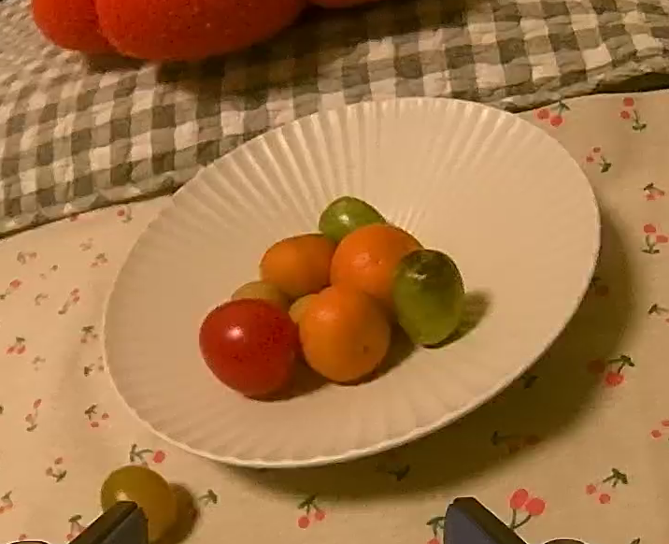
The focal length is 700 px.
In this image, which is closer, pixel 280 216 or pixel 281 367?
pixel 281 367

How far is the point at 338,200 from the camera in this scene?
0.321 metres

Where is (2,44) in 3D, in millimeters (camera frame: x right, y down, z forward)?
(-358, -258, 677)

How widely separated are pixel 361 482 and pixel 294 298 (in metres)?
0.087

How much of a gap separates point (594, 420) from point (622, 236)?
0.101m

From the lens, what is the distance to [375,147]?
1.148 ft

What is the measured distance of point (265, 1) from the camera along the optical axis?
37.9cm

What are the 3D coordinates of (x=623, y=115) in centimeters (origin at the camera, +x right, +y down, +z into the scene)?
(14.8, -8.3, 33.1)

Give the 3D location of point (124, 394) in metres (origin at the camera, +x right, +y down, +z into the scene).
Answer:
(-0.081, 0.047, 0.260)

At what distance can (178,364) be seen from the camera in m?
0.286

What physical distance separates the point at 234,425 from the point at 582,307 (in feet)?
0.483

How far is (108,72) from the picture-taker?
462mm

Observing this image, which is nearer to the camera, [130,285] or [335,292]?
[335,292]

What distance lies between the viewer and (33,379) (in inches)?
13.47

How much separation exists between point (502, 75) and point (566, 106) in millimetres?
44

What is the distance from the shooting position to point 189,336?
0.989ft

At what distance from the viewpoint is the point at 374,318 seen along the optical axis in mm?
254

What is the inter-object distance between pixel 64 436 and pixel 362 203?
17.7 centimetres

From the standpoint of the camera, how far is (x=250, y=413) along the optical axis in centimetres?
25.6

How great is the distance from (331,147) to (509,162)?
9.7 centimetres

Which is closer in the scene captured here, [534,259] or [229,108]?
[534,259]

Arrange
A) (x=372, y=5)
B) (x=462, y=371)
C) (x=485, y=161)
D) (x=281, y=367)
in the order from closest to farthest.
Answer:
1. (x=462, y=371)
2. (x=281, y=367)
3. (x=485, y=161)
4. (x=372, y=5)

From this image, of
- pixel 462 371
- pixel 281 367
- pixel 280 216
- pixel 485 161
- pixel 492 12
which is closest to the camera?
pixel 462 371
